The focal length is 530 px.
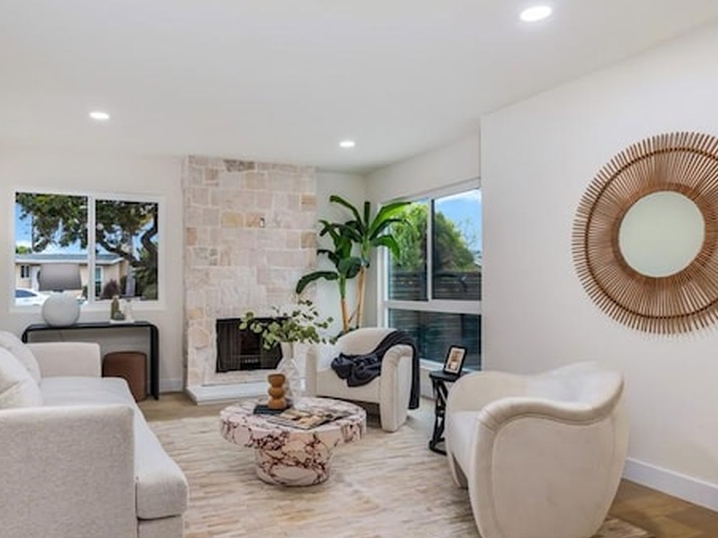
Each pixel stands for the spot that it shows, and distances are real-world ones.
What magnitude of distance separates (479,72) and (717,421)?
234cm

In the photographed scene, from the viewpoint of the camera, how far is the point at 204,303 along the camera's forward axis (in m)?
5.45

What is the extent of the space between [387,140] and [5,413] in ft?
13.4

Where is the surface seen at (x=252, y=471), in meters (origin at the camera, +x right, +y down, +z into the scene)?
(-0.66, 1.25, 3.18)

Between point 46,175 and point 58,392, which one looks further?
point 46,175

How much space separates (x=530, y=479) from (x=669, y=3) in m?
2.32

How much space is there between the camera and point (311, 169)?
6113mm

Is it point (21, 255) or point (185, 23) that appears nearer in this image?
point (185, 23)

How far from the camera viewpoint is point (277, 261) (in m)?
5.91

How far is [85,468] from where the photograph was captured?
1.77m

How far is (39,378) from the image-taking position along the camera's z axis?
3190mm

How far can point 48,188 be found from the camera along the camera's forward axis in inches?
196

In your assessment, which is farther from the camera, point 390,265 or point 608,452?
point 390,265

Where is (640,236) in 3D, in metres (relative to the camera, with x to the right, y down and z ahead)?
(1.62, -0.19, 3.28)

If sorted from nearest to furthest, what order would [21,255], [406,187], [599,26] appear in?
1. [599,26]
2. [21,255]
3. [406,187]

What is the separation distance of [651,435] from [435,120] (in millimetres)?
2705

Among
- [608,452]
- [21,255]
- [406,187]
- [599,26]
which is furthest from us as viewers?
[406,187]

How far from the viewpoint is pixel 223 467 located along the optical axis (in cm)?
324

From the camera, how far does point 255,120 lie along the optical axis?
13.9 ft

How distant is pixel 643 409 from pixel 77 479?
120 inches

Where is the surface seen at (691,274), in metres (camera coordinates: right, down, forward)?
(1.75, 0.03, 3.03)

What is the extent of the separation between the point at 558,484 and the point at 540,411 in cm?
34

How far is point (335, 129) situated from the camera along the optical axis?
15.1 ft
